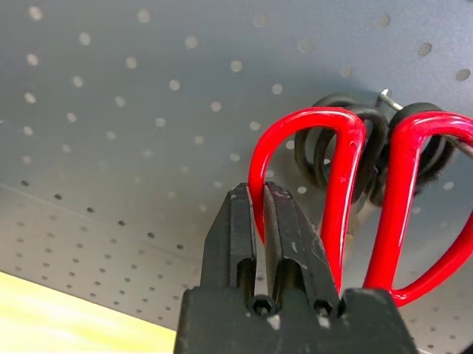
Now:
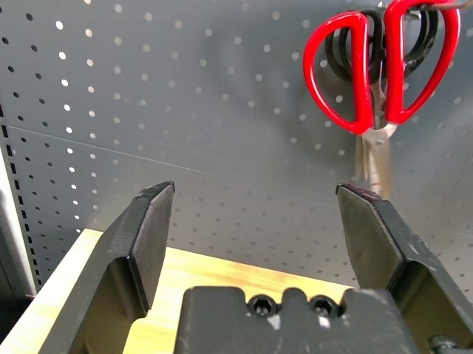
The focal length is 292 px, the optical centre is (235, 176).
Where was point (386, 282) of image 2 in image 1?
on the gripper
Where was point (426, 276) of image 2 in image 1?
on the gripper
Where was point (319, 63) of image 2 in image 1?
[285, 143]
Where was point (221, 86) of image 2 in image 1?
[145, 139]
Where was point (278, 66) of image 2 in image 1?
[229, 134]
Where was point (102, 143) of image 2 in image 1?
out of view
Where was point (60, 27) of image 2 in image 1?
out of view
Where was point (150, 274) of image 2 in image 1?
on the gripper
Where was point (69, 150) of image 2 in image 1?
out of view
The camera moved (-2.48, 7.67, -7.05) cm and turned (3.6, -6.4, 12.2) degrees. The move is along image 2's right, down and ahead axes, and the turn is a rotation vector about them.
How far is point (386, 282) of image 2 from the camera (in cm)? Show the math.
Same point in image 1: it moves with the camera, so can't triangulate
Estimated depth: about 8.2 cm
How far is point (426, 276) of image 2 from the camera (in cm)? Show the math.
Same point in image 1: it moves with the camera, so can't triangulate
Estimated depth: about 7.4 cm
